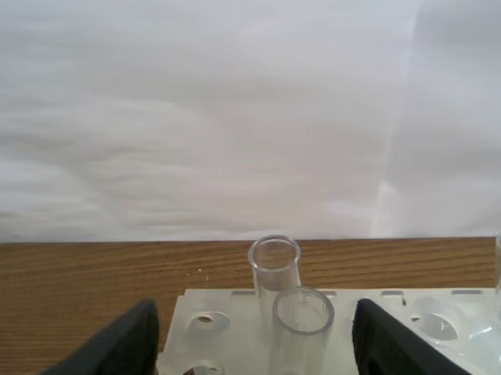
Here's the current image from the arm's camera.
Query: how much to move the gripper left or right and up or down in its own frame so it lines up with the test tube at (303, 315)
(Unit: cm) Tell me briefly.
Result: Move 1.8 centimeters right and 3.6 centimeters down.
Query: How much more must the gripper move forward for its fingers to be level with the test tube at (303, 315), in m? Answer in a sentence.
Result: Along where the gripper points, the separation between its tips and the test tube at (303, 315) is 0.038 meters.
